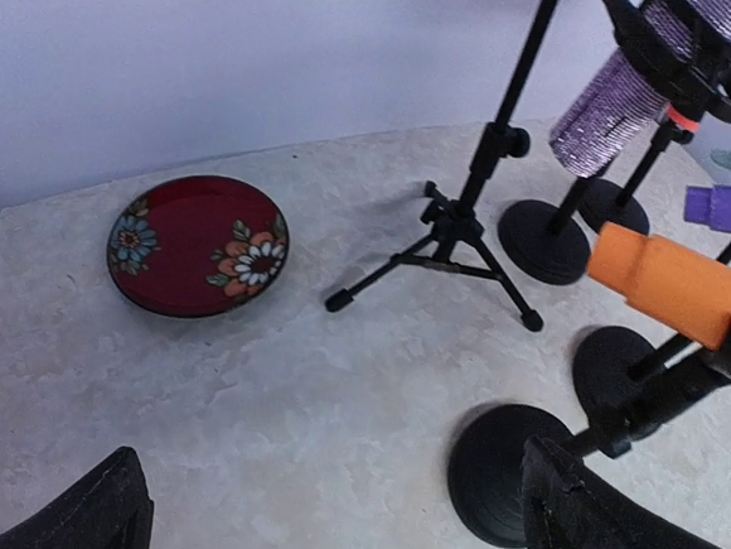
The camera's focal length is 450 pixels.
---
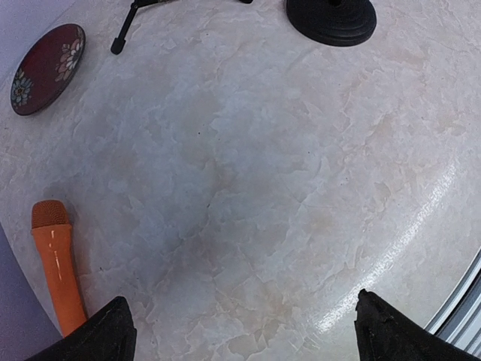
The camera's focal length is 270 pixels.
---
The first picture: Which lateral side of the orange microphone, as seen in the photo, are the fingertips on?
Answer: left
